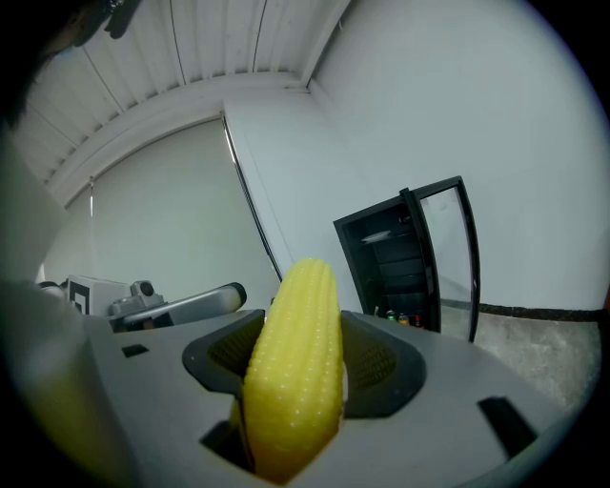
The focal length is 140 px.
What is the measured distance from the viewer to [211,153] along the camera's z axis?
45.10 inches

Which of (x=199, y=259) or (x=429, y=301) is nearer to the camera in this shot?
(x=429, y=301)

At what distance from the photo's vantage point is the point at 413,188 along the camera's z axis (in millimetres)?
936

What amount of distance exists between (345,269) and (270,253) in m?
0.667

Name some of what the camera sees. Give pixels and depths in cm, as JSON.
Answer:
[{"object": "yellow cob", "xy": [295, 362], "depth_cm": 6.4}, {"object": "cabinet", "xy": [395, 262], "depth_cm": 85.3}]

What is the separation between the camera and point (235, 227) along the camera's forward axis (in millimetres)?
1194

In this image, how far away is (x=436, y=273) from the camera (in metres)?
0.431

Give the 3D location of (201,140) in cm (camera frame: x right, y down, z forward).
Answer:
(-107.1, -104.3, 111.2)

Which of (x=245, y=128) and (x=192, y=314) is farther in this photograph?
(x=245, y=128)

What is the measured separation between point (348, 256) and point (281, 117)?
1.448 meters

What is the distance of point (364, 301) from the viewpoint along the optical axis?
734 millimetres

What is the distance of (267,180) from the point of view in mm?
1057

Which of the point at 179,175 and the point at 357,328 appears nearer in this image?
the point at 357,328

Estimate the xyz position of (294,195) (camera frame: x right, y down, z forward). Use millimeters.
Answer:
(-84, -365, 1114)

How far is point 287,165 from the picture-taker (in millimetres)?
1120

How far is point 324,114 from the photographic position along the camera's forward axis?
131.5 cm

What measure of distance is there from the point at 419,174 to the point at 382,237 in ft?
2.089

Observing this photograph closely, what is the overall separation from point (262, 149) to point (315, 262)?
1.290m
